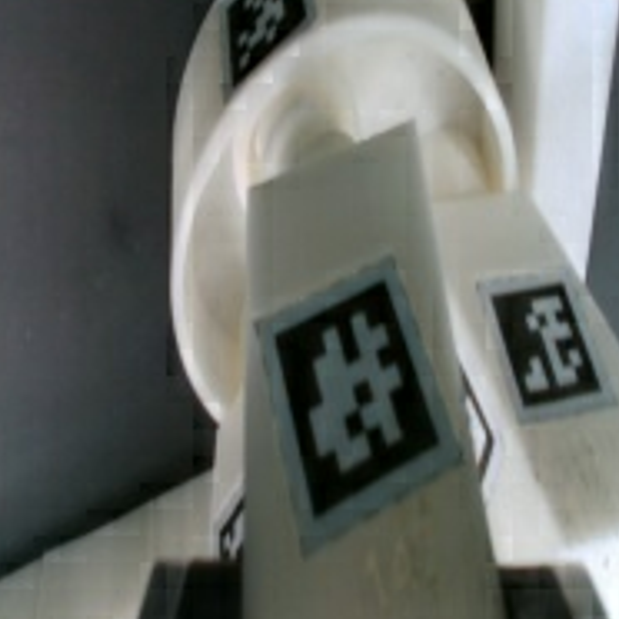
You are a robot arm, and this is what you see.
depth from camera for pixel (540, 141)
In inches, please. A rough figure will do. Digits only.
Answer:
6
If you stretched a string from pixel (540, 141) straight to pixel (14, 58), how long would it be? In inches, please. A rough figure will do. Digits only.
Answer:
6
nearer the camera? pixel (267, 221) or pixel (28, 224)
Answer:
pixel (267, 221)
What's the distance from my viewpoint to pixel (74, 464)? In inches, please. A rough figure will do. Digits only.
Answer:
8
Depth to pixel (14, 58), please. In inches, please. A rough figure will do. Digits only.
Answer:
6
